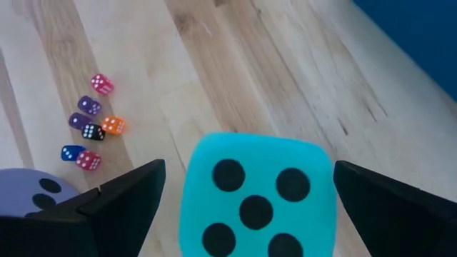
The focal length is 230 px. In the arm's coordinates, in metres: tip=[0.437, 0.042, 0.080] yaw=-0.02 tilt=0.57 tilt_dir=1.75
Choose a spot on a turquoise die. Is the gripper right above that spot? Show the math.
Turquoise die: pixel (255, 196)
Where the gripper would land: (251, 169)
Offset right in the picture ≈ 0.002 m
Offset up in the picture ≈ -0.014 m
Picture right, in the arm's axes = (cos(yaw), sin(yaw)) = (cos(-0.02), sin(-0.02)) = (1.000, -0.020)
Picture up, in the arm's axes = (-sin(yaw), cos(yaw)) = (0.020, 1.000)
Move = offset right × picture right + offset up × picture up = 0.002 × (1.000, -0.020) + (-0.014) × (0.020, 1.000) = (0.002, -0.014) m
Target = tip + move = (0.437, 0.042) + (0.002, -0.014) = (0.439, 0.028) m
Distance to move = √(0.002² + (-0.014)²) = 0.014 m
Lined up (within 0.02 m)? 0.014 < 0.02, so yes
